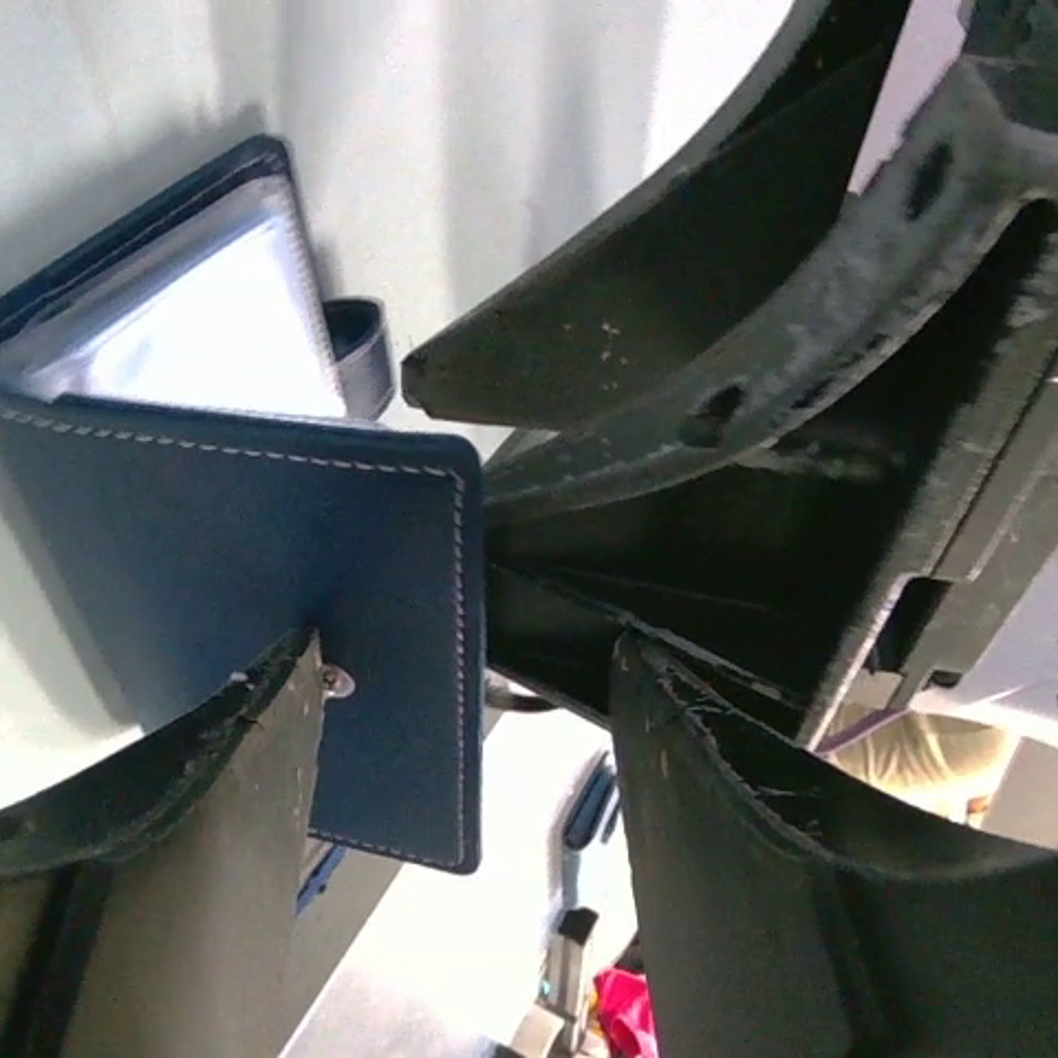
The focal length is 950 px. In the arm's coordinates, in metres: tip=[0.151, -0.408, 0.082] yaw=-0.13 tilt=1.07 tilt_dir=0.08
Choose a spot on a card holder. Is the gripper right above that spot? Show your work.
Card holder: at (232, 527)
Going straight down, the gripper lands at: (112, 508)
Gap right in the image ≈ -0.013 m (measured in the arm's xy plane; from this camera angle, the point appears right of the landing spot)
Gap up in the image ≈ 0.023 m
Image right, in the arm's axes = (cos(yaw), sin(yaw)) = (cos(-0.13), sin(-0.13)) = (0.992, -0.130)
Image up, in the arm's axes = (-sin(yaw), cos(yaw)) = (0.130, 0.992)
Move = gap right × image right + gap up × image up = -0.013 × (0.992, -0.130) + 0.023 × (0.130, 0.992) = (-0.010, 0.025) m
New position = tip + move = (0.151, -0.408) + (-0.010, 0.025) = (0.141, -0.383) m
Distance to move = √((-0.010)² + 0.025²) = 0.027 m
Lined up (within 0.02 m)? 0.027 ≥ 0.02, so no
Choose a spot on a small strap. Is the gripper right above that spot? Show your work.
Small strap: at (355, 314)
Going straight down, the gripper lands at: (112, 508)
Gap right in the image ≈ 0.069 m
Gap up in the image ≈ 0.012 m
Image right, in the arm's axes = (cos(yaw), sin(yaw)) = (cos(-0.13), sin(-0.13)) = (0.992, -0.130)
Image up, in the arm's axes = (-sin(yaw), cos(yaw)) = (0.130, 0.992)
Move = gap right × image right + gap up × image up = 0.069 × (0.992, -0.130) + 0.012 × (0.130, 0.992) = (0.070, 0.003) m
New position = tip + move = (0.151, -0.408) + (0.070, 0.003) = (0.221, -0.405) m
Distance to move = √(0.070² + 0.003²) = 0.070 m
Lined up (within 0.02 m)? 0.070 ≥ 0.02, so no
